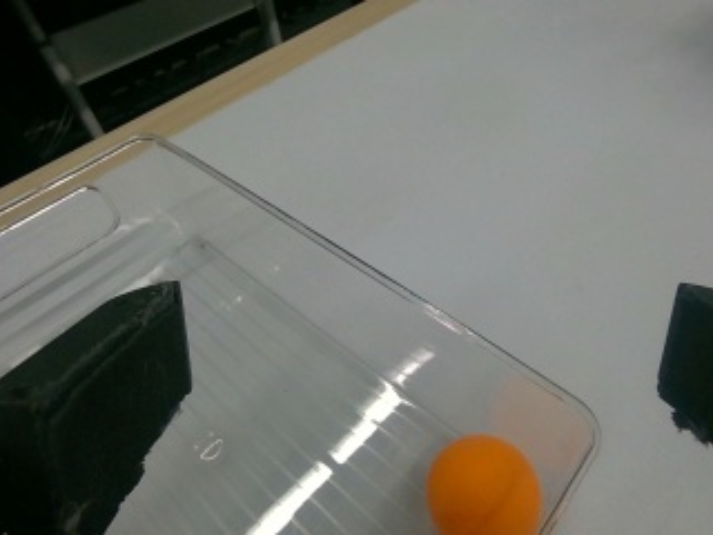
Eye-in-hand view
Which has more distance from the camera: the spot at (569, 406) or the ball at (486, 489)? The spot at (569, 406)
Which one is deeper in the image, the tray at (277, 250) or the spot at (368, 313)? The tray at (277, 250)
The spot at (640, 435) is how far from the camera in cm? 20.4 cm
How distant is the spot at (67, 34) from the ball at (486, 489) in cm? 184.9 cm
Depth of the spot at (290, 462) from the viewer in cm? 21.6 cm
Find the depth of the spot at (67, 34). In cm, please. 153.9 cm
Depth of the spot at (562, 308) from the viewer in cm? 25.3 cm
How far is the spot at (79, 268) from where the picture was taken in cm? 32.3 cm
